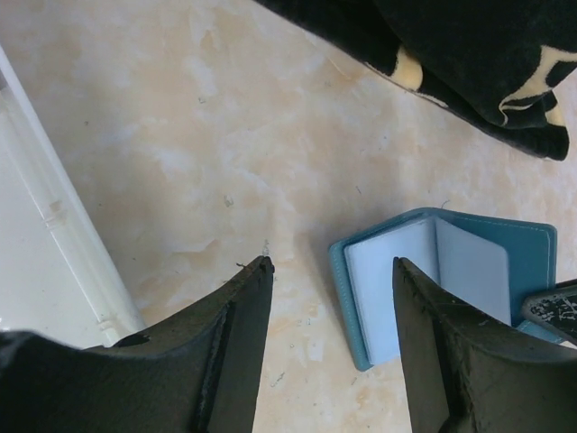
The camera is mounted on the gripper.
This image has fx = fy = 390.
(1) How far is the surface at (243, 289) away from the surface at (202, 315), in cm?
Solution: 2 cm
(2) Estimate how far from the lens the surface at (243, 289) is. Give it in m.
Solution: 0.11 m
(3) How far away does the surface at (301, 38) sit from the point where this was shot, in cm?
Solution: 29 cm
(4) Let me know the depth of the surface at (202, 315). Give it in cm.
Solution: 9 cm
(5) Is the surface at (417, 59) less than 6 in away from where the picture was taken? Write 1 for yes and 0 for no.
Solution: 0
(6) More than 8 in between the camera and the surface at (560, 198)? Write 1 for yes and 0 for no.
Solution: 1
